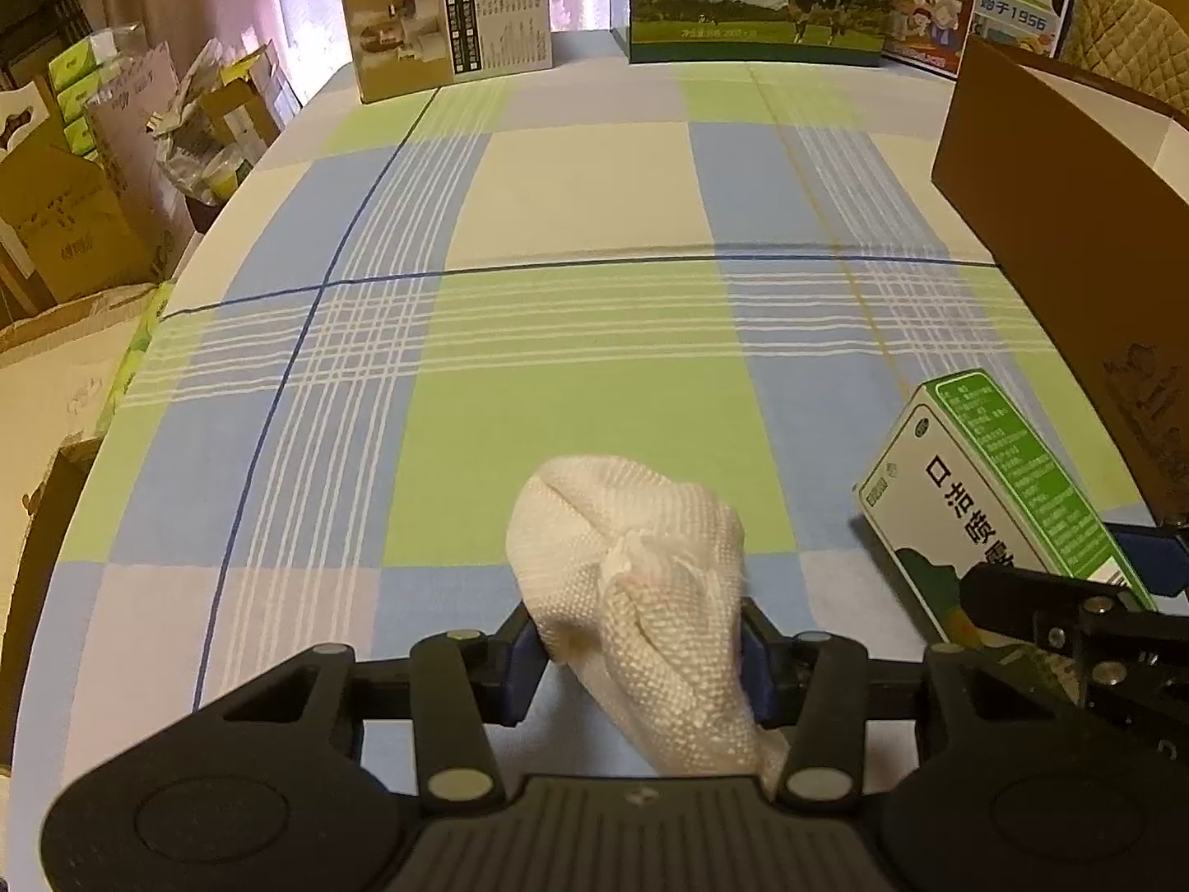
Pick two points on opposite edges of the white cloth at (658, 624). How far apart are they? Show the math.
Real size: about 4.2 cm
Edges: (547, 645), (741, 609)
Apparent size = sqrt((741 - 547)^2 + (645 - 609)^2) = 197 px
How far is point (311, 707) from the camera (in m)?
0.074
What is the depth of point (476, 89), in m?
0.454
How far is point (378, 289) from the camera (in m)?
0.296
